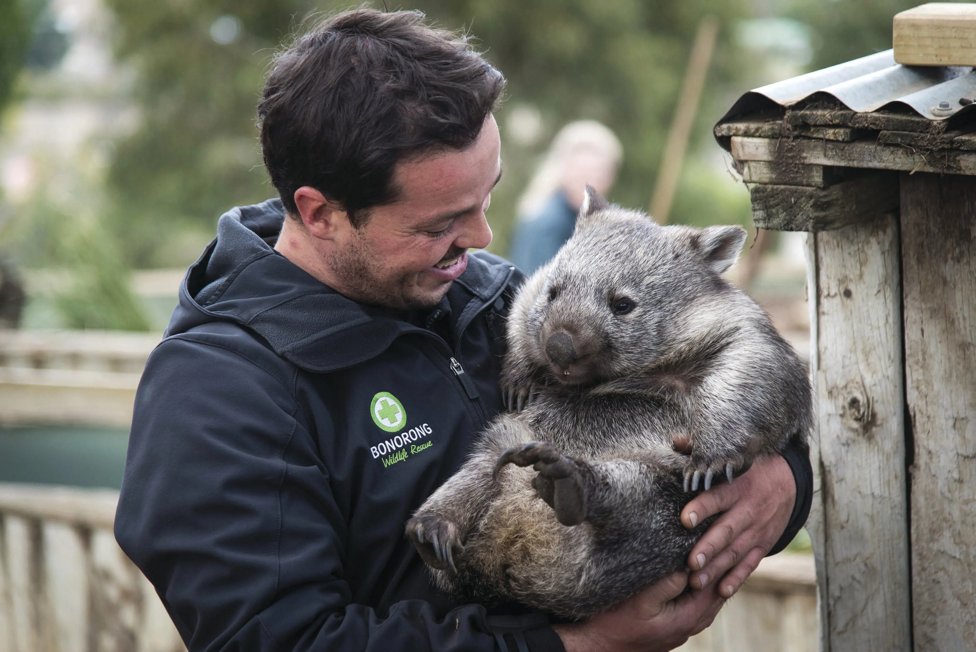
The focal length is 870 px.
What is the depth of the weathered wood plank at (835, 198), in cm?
231.6
